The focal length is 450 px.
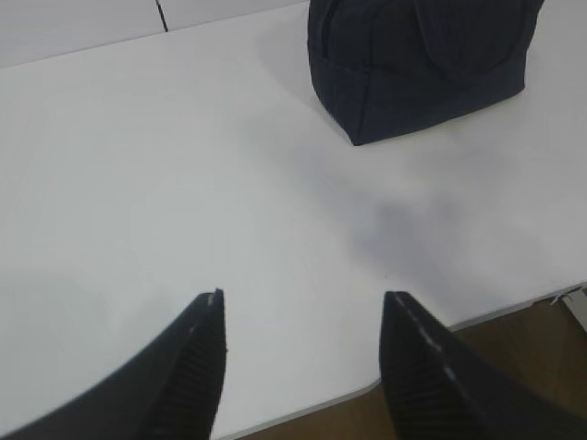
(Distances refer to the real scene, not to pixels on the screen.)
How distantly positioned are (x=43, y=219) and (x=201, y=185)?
6.41 inches

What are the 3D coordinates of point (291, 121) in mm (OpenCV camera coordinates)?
(-2, -117, 536)

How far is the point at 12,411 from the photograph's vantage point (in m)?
0.36

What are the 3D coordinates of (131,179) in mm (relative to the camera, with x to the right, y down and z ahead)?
(-177, -44, 499)

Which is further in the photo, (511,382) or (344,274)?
(344,274)

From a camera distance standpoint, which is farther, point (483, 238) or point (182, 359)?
point (483, 238)

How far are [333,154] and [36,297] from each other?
0.32 m

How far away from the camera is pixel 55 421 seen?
0.219 ft

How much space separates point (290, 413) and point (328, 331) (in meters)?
0.07

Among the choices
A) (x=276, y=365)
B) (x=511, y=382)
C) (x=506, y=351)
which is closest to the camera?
(x=511, y=382)

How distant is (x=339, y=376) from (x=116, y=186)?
0.31 meters

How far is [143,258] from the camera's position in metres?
0.44

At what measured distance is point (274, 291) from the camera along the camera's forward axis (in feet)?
1.35

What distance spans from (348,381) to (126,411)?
1.042 ft

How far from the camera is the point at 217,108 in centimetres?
55.8

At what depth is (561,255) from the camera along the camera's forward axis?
0.41m

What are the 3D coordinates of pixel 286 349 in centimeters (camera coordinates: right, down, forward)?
(-0.6, 10.7, 38.0)

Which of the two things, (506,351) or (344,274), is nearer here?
(344,274)

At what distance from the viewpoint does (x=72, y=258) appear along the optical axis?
445 millimetres

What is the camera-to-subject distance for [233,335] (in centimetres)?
39.0

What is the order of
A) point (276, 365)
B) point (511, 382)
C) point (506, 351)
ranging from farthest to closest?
point (506, 351) → point (276, 365) → point (511, 382)

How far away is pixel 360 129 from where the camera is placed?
479 mm

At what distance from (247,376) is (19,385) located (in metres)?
0.18
